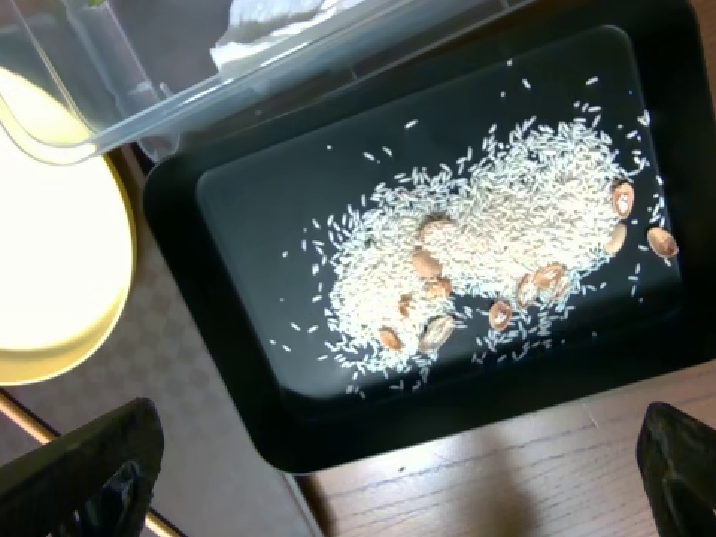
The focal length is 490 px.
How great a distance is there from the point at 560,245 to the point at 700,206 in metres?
0.072

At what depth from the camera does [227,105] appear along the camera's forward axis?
0.821 feet

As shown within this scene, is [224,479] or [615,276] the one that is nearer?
[615,276]

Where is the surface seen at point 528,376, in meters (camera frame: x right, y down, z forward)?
(0.103, 0.065, 0.284)

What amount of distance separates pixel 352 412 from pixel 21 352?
0.212m

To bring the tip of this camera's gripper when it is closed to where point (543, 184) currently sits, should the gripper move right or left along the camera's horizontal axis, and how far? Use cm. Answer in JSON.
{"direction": "right", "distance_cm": 9.5}

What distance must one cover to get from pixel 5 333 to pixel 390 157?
0.867 feet

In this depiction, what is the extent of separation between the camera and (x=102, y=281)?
30.1cm

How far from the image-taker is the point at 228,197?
281 mm

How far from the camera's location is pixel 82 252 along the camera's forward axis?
0.977 ft

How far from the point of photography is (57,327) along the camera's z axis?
0.313 m

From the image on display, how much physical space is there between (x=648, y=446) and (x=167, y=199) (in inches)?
9.63

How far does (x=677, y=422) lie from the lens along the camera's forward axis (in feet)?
0.252

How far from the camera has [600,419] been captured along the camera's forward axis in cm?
29.6

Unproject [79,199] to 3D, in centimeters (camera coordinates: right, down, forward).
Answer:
(-15.8, -4.0, 28.8)

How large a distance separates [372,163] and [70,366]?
218 mm

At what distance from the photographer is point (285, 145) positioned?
27.0cm

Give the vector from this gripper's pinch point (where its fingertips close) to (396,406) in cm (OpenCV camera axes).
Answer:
(1.7, 5.2, 20.7)

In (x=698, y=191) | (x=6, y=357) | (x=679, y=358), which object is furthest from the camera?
(x=6, y=357)

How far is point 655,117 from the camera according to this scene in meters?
0.241

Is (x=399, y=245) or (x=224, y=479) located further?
(x=224, y=479)

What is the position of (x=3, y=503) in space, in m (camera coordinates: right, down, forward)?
(-0.046, 0.031, 0.066)

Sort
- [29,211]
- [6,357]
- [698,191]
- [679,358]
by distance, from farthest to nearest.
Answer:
[6,357] → [29,211] → [679,358] → [698,191]

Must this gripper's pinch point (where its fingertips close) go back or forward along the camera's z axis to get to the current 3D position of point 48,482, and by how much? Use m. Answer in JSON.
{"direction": "back", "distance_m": 0.022}

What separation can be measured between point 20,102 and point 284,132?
0.118 meters

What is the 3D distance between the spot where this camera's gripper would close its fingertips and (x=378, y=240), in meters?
0.190
